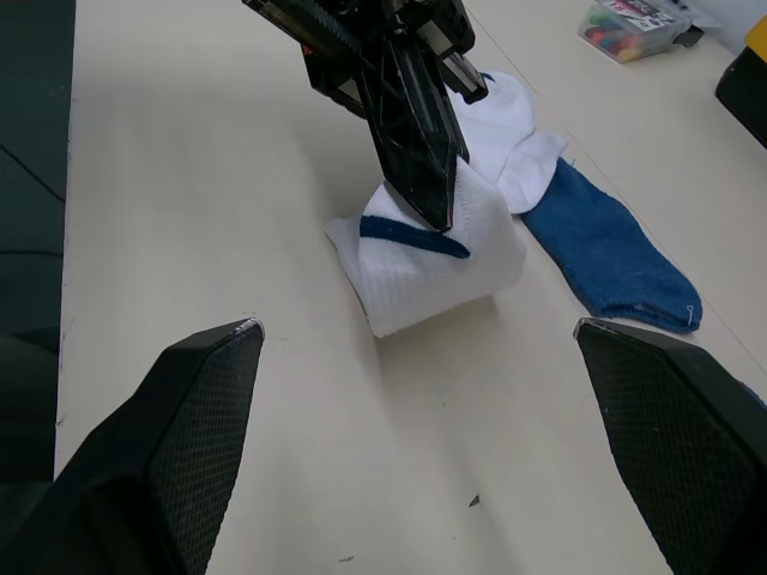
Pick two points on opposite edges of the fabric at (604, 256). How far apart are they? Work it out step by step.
True span ≈ 12.4 cm
Edges: (548, 190), (668, 330)
Span in pixels = √((668 - 548)² + (330 - 190)²) = 184 px
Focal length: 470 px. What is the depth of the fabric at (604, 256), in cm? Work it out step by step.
Depth = focal length · true span / span in pixels = 470 · 12.4 / 184 = 31.7 cm
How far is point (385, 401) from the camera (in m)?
0.226
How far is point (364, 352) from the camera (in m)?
0.240
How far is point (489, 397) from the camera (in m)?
0.240
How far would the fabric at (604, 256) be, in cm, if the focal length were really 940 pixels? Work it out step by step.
Depth = focal length · true span / span in pixels = 940 · 12.4 / 184 = 63.3 cm
